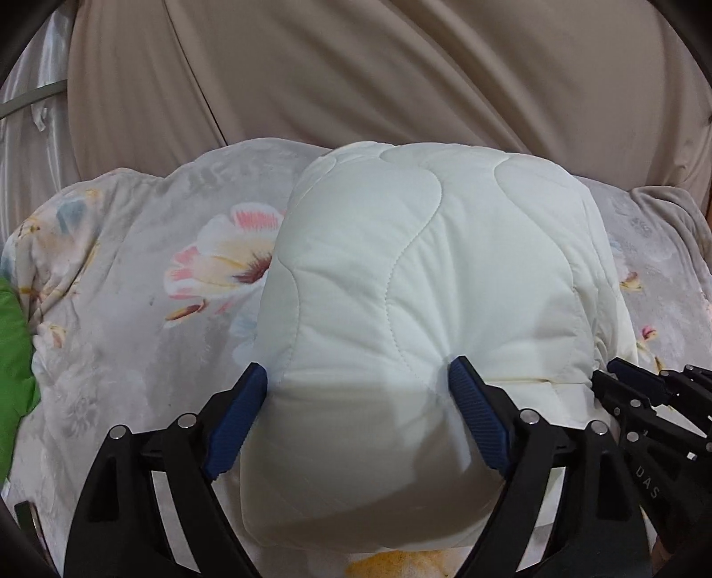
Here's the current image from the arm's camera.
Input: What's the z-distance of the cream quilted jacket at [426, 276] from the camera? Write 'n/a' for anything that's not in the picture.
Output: Estimated at 0.117 m.
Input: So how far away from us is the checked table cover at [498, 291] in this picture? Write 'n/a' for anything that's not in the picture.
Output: n/a
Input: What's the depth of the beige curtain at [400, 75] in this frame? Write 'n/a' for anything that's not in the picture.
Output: It's about 0.320 m away.
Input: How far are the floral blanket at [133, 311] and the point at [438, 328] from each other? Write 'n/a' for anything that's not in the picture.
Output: It's about 0.348 m.
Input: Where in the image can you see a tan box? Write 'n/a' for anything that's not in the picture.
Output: n/a
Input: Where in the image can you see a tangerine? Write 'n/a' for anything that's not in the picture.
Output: n/a
